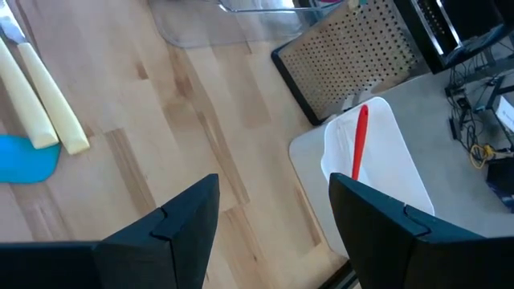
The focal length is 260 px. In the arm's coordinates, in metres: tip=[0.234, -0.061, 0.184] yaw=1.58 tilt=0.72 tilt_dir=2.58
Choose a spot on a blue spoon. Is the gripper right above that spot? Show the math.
Blue spoon: pixel (27, 163)
Where the gripper would land: (188, 197)
Gap right in the picture ≈ -0.141 m
Gap up in the picture ≈ 0.026 m
Picture right, in the arm's axes = (cos(yaw), sin(yaw)) = (cos(1.58), sin(1.58)) = (-0.009, 1.000)
Picture up, in the arm's axes = (-sin(yaw), cos(yaw)) = (-1.000, -0.009)
Move = gap right · picture right + gap up · picture up = -0.141 · (-0.009, 1.000) + 0.026 · (-1.000, -0.009) = (-0.025, -0.141) m
Target = tip + move = (0.234, -0.061) + (-0.025, -0.141) = (0.209, -0.202) m
Distance to move = √((-0.025)² + (-0.141)²) = 0.143 m
Lined up (within 0.02 m)? 0.143 ≥ 0.02, so no
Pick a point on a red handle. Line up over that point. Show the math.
Red handle: pixel (361, 131)
Where the gripper would land: (188, 197)
Gap right in the picture ≈ 0.229 m
Gap up in the picture ≈ 0.093 m
Picture right, in the arm's axes = (cos(yaw), sin(yaw)) = (cos(1.58), sin(1.58)) = (-0.009, 1.000)
Picture up, in the arm's axes = (-sin(yaw), cos(yaw)) = (-1.000, -0.009)
Move = gap right · picture right + gap up · picture up = 0.229 · (-0.009, 1.000) + 0.093 · (-1.000, -0.009) = (-0.095, 0.228) m
Target = tip + move = (0.234, -0.061) + (-0.095, 0.228) = (0.139, 0.167) m
Distance to move = √((-0.095)² + 0.228²) = 0.247 m
Lined up to begin with (within 0.02 m)? 0.247 ≥ 0.02, so no
